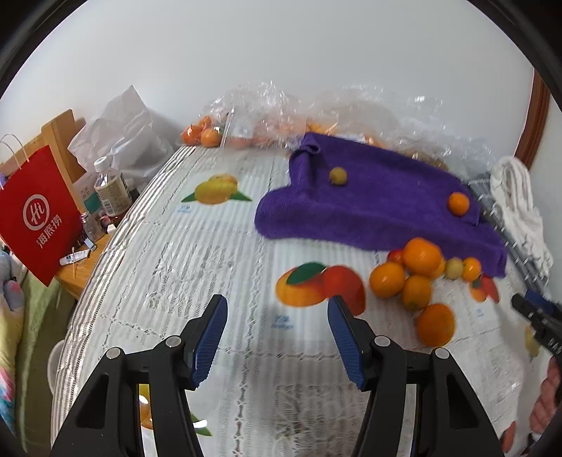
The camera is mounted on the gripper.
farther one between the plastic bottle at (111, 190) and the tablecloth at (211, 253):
plastic bottle
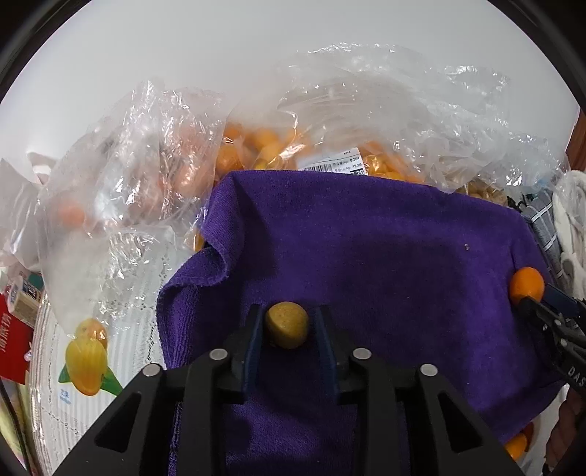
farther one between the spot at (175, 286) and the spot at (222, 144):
spot at (222, 144)
